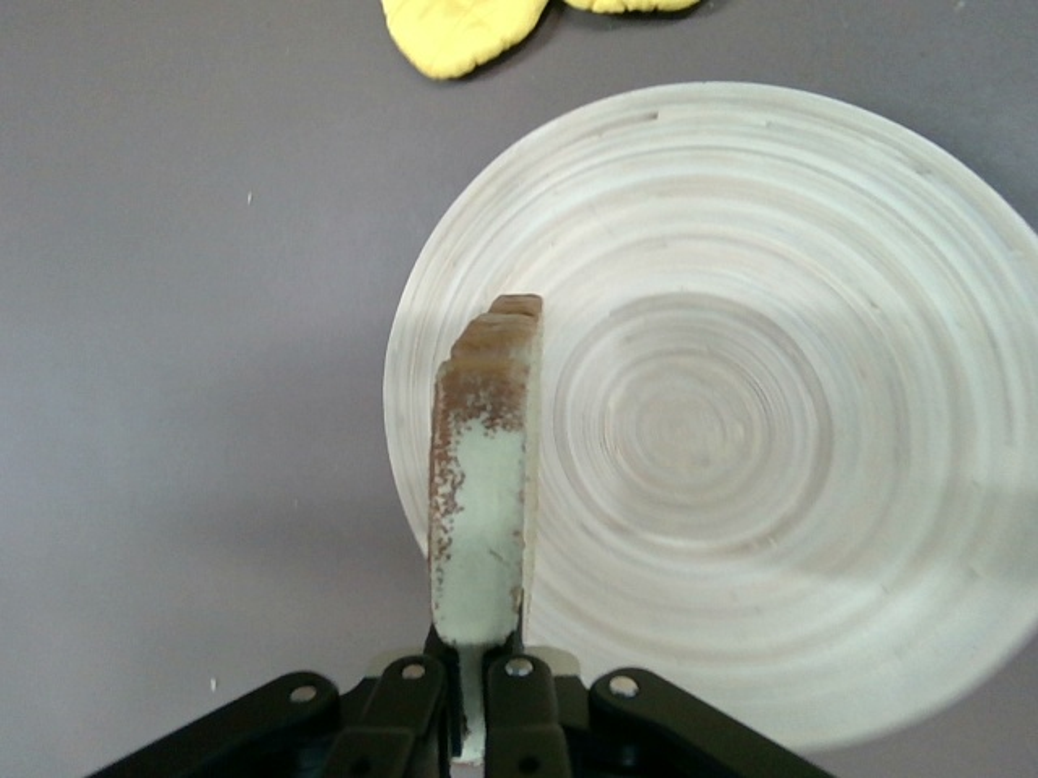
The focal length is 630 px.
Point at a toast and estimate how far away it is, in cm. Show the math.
Pixel: (484, 470)
Endpoints: (429, 524), (526, 529)
Size in the image = sqrt((526 - 429)**2 + (529 - 524)**2) = 97 px
Real size ~ 1.9 cm
Depth = focal length * real size / size in the image = 630 * 1.9 / 97 = 12.3 cm
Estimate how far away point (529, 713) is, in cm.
10.1
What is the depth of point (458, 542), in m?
0.117
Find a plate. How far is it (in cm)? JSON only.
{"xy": [811, 406], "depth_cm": 27.8}
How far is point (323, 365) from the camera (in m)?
0.387
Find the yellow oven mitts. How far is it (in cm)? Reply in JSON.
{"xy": [463, 29], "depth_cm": 30.4}
